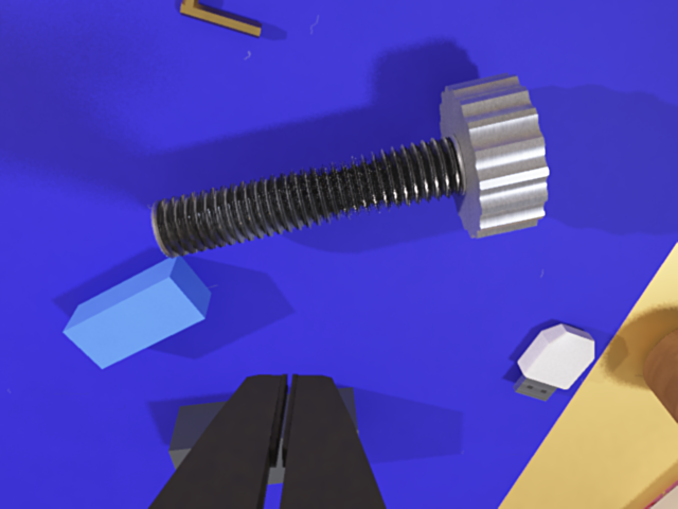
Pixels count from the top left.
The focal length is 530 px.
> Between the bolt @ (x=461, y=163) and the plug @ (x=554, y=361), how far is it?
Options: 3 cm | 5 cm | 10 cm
10 cm
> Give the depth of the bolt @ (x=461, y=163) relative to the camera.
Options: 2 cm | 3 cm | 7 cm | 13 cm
13 cm
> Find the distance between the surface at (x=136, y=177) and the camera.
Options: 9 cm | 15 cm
15 cm
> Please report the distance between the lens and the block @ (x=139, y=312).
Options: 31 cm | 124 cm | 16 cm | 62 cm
16 cm
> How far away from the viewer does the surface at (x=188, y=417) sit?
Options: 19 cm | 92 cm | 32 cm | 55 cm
19 cm
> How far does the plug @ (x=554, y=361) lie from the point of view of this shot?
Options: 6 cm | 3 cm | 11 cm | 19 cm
19 cm
